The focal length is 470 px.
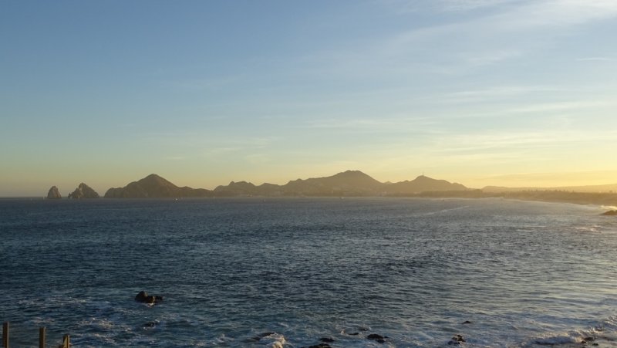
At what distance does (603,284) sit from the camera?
1921 inches

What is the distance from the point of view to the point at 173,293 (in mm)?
46781

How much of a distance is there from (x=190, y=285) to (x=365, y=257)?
3054 centimetres

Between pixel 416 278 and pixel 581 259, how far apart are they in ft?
93.4

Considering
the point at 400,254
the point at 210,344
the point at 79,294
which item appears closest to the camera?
the point at 210,344

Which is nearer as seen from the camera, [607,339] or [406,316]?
[607,339]

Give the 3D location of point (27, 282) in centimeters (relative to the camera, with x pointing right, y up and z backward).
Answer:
(-3117, -1197, -5241)

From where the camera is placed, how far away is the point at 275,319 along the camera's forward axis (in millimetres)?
37625

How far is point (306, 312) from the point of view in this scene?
39.5m

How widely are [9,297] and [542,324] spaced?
1842 inches

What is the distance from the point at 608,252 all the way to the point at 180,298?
64.8 meters

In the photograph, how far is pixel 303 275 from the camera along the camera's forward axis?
2194 inches

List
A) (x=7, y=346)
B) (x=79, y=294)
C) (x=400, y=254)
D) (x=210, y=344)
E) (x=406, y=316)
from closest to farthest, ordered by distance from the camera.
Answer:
(x=7, y=346) → (x=210, y=344) → (x=406, y=316) → (x=79, y=294) → (x=400, y=254)

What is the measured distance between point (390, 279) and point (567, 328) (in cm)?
2157

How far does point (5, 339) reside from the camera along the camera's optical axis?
27.0 meters

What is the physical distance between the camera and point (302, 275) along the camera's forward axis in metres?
55.7

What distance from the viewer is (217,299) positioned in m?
44.2

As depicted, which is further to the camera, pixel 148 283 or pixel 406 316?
pixel 148 283

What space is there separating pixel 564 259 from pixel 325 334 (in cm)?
4745

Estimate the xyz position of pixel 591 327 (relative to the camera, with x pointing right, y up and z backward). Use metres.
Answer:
(20.28, -11.01, -33.91)

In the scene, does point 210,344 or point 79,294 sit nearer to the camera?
point 210,344

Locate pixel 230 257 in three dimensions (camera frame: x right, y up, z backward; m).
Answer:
(-11.92, -12.68, -71.94)

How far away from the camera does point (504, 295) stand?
4462 cm
